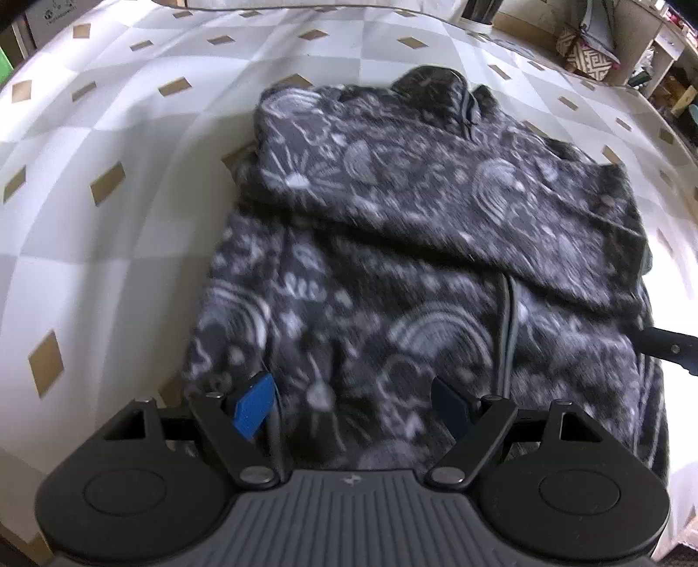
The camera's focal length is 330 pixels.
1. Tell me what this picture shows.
A dark grey printed fleece garment lies partly folded on a white and grey checked surface with tan diamonds, with black gripper parts in the foreground.
2. Camera distance of the point at (146, 169)?
24.8 cm
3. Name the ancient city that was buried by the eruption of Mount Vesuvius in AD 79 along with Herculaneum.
The city was Pompeii.
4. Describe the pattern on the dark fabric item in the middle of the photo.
It has lighter rainbow arches, flower-like bursts and other small shapes printed on dark grey.
5. Identify the one closer to the camera: the checked cloth near (108, 131) or the dark printed fleece jacket near (436, 245).
the dark printed fleece jacket
6. What's farther from the viewpoint: the point at (294, 415) or the point at (203, 181)?
the point at (203, 181)
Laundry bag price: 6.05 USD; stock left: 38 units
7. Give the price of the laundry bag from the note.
6.05 USD
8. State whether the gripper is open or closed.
It is open.
